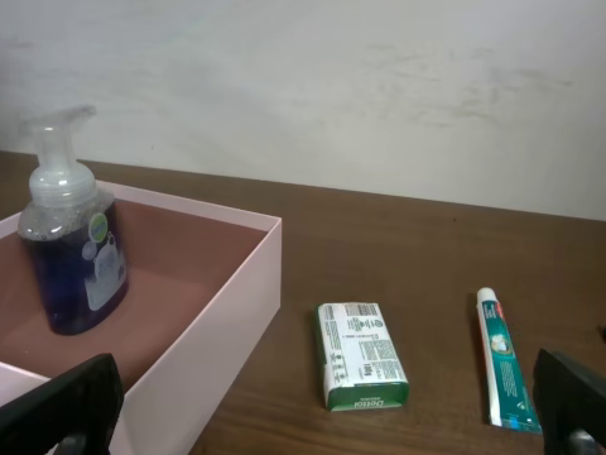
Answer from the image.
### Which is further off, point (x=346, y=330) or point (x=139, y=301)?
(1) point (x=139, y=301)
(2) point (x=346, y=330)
(1)

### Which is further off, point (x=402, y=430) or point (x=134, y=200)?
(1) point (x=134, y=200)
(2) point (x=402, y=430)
(1)

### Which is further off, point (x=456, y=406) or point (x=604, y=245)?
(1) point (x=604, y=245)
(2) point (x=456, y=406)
(1)

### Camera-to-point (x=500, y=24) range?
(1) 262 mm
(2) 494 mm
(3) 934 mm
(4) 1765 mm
(2)

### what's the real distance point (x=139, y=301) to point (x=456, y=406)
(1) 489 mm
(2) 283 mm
(2)

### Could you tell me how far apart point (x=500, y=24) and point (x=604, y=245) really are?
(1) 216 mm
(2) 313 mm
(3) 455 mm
(2)

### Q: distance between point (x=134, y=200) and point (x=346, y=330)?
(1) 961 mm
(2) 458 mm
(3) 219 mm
(3)

